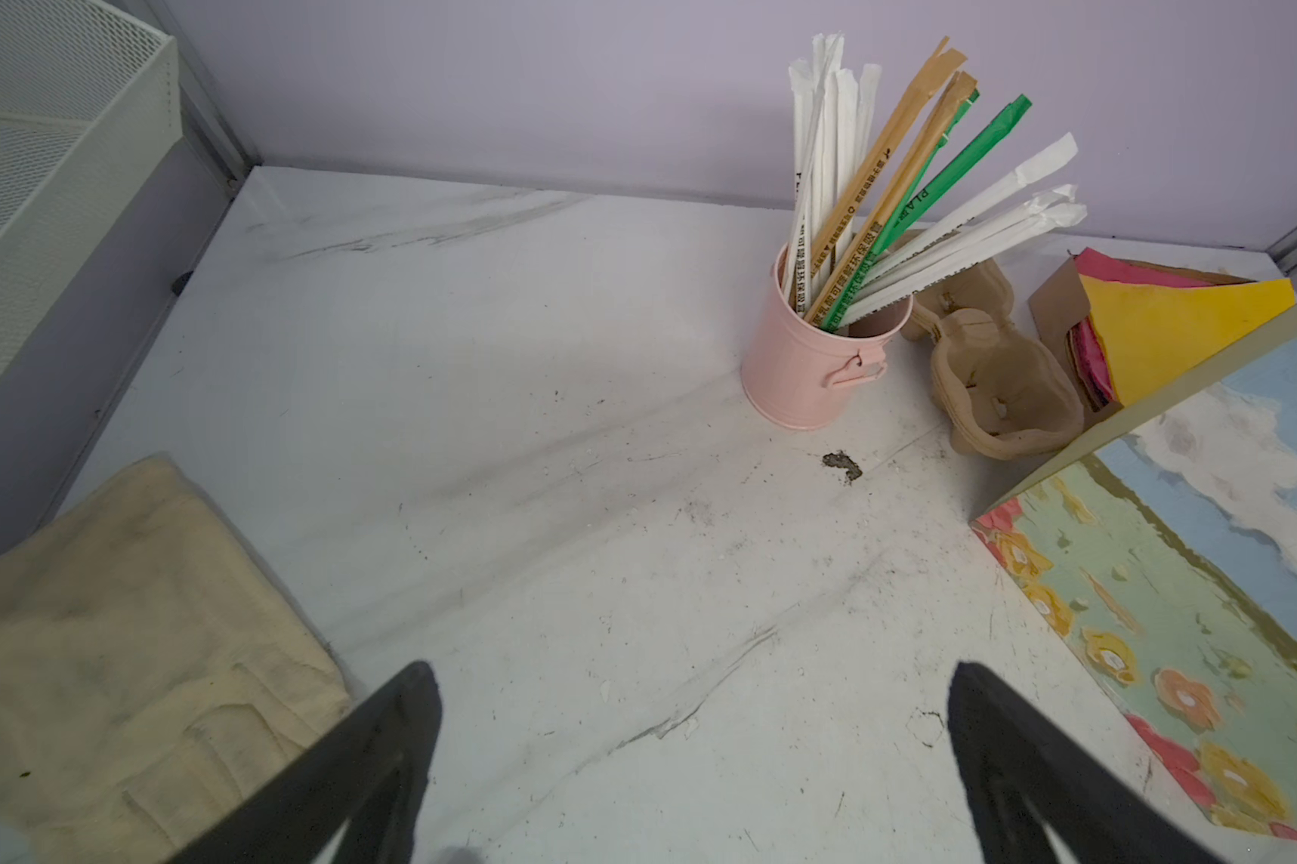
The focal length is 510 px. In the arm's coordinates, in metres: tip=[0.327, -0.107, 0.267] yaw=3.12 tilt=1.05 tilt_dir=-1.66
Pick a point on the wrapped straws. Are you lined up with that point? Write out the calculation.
Wrapped straws: at (892, 192)
Where the gripper would land, going straight down: (645, 744)
Offset right in the picture ≈ 0.133 m
Offset up in the picture ≈ 0.267 m
Picture right, in the arm's axes = (cos(yaw), sin(yaw)) = (cos(3.12), sin(3.12)) = (-1.000, 0.022)
Picture up, in the arm's axes = (-sin(yaw), cos(yaw)) = (-0.022, -1.000)
Move = offset right × picture right + offset up × picture up = 0.133 × (-1.000, 0.022) + 0.267 × (-0.022, -1.000) = (-0.139, -0.264) m
Goal = tip + move = (0.327, -0.107) + (-0.139, -0.264) = (0.188, -0.371) m
Distance to move = √((-0.139)² + (-0.264)²) = 0.298 m
Lined up (within 0.02 m)? 0.298 ≥ 0.02, so no
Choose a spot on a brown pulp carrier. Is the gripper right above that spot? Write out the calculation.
Brown pulp carrier: at (1002, 396)
Where the gripper would land, going straight down: (645, 744)
Offset right in the picture ≈ 0.288 m
Offset up in the picture ≈ 0.232 m
Picture right, in the arm's axes = (cos(yaw), sin(yaw)) = (cos(3.12), sin(3.12)) = (-1.000, 0.022)
Picture up, in the arm's axes = (-sin(yaw), cos(yaw)) = (-0.022, -1.000)
Move = offset right × picture right + offset up × picture up = 0.288 × (-1.000, 0.022) + 0.232 × (-0.022, -1.000) = (-0.293, -0.226) m
Goal = tip + move = (0.327, -0.107) + (-0.293, -0.226) = (0.034, -0.333) m
Distance to move = √((-0.293)² + (-0.226)²) = 0.370 m
Lined up (within 0.02 m)? 0.370 ≥ 0.02, so no
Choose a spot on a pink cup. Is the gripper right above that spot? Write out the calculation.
Pink cup: at (813, 366)
Where the gripper would land, going straight down: (645, 744)
Offset right in the picture ≈ 0.098 m
Offset up in the picture ≈ 0.198 m
Picture right, in the arm's axes = (cos(yaw), sin(yaw)) = (cos(3.12), sin(3.12)) = (-1.000, 0.022)
Picture up, in the arm's axes = (-sin(yaw), cos(yaw)) = (-0.022, -1.000)
Move = offset right × picture right + offset up × picture up = 0.098 × (-1.000, 0.022) + 0.198 × (-0.022, -1.000) = (-0.102, -0.196) m
Goal = tip + move = (0.327, -0.107) + (-0.102, -0.196) = (0.225, -0.303) m
Distance to move = √((-0.102)² + (-0.196)²) = 0.221 m
Lined up (within 0.02 m)? 0.221 ≥ 0.02, so no
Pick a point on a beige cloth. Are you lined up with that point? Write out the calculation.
Beige cloth: at (131, 624)
Where the gripper would land, going straight down: (645, 744)
Offset right in the picture ≈ -0.295 m
Offset up in the picture ≈ 0.054 m
Picture right, in the arm's axes = (cos(yaw), sin(yaw)) = (cos(3.12), sin(3.12)) = (-1.000, 0.022)
Picture up, in the arm's axes = (-sin(yaw), cos(yaw)) = (-0.022, -1.000)
Move = offset right × picture right + offset up × picture up = -0.295 × (-1.000, 0.022) + 0.054 × (-0.022, -1.000) = (0.294, -0.060) m
Goal = tip + move = (0.327, -0.107) + (0.294, -0.060) = (0.621, -0.167) m
Distance to move = √(0.294² + (-0.060)²) = 0.300 m
Lined up (within 0.02 m)? 0.300 ≥ 0.02, so no
